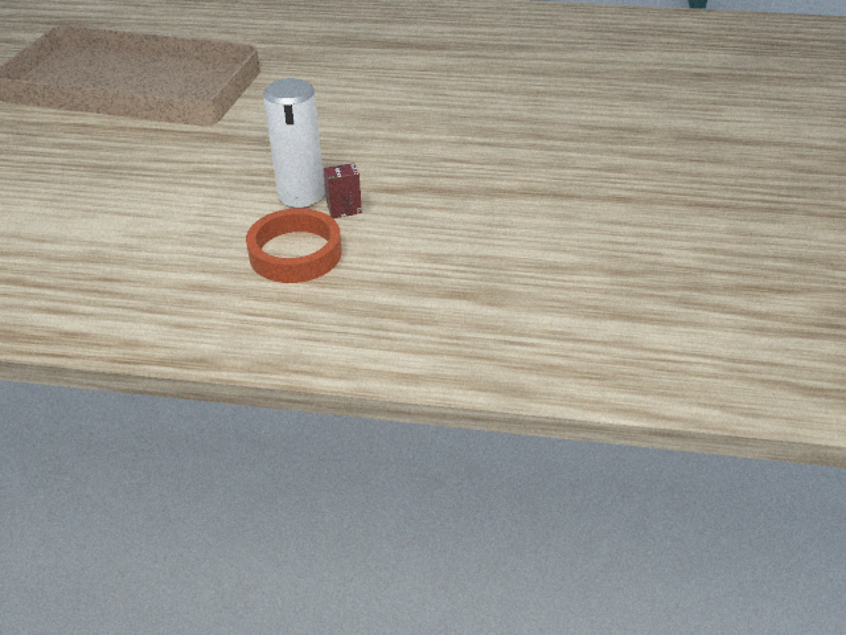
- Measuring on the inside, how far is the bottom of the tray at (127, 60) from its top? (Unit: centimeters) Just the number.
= 3.0
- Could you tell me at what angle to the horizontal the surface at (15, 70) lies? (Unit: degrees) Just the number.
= 89
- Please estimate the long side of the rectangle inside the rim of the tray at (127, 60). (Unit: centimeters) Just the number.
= 31.3
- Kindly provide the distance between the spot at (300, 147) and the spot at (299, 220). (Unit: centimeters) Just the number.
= 7.6
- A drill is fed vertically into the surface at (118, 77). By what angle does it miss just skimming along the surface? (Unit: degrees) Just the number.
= 90
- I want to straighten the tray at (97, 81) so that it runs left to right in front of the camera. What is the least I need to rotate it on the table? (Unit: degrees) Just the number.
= 13
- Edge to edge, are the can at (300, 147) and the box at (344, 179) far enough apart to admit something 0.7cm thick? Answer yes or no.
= Yes.
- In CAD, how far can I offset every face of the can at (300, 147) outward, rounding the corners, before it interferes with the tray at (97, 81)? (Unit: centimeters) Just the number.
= 18.6
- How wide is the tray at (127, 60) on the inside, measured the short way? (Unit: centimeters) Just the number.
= 16.8
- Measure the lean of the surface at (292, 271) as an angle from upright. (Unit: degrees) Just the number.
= 0
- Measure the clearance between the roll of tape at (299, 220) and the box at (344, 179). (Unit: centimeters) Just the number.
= 2.1
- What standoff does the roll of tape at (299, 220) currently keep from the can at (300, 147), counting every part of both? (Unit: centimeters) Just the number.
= 3.0
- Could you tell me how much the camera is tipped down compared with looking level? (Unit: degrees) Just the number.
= 42
